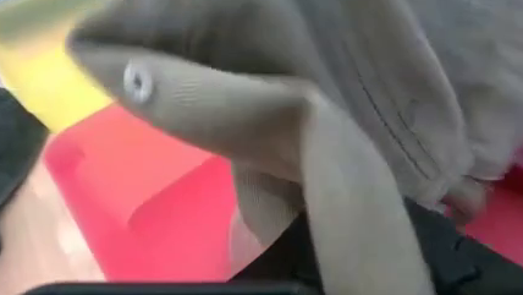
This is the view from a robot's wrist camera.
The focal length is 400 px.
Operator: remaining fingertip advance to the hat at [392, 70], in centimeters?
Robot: about 3 centimeters
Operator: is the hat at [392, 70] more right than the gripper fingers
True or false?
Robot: true
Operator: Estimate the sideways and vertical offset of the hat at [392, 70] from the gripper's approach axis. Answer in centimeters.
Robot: right 1 centimeter / up 3 centimeters
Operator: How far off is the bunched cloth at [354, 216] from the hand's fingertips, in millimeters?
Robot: about 43 millimeters
